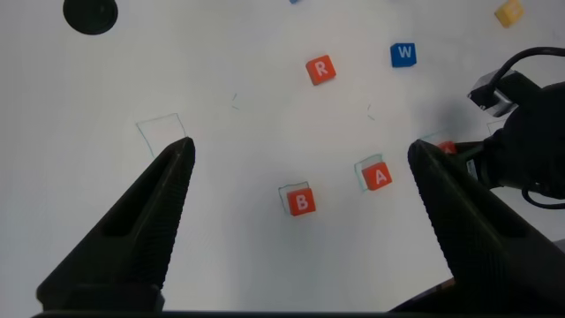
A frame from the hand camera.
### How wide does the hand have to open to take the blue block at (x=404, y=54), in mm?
About 36 mm across.

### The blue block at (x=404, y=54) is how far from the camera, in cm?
I'd estimate 39.5 cm.

